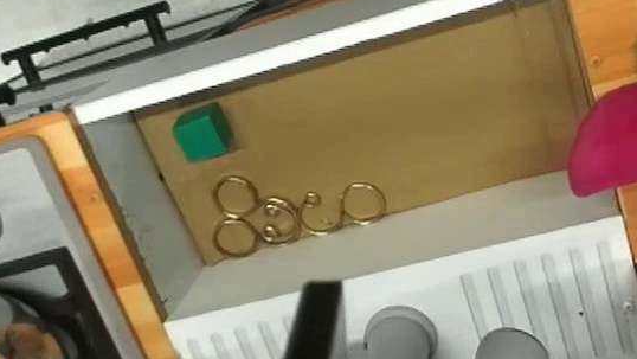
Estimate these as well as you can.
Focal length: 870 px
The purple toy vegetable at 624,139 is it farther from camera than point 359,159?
No.
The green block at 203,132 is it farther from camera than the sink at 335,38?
Yes.
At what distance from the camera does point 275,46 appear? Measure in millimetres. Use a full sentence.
Looking through the camera, point 275,46 is about 568 mm away.
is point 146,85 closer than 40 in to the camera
Yes.
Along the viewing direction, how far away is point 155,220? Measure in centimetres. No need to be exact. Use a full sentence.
The distance between the lens and point 155,220 is 68 cm.
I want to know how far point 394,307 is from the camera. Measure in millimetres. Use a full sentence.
In camera coordinates, point 394,307 has a depth of 594 mm.
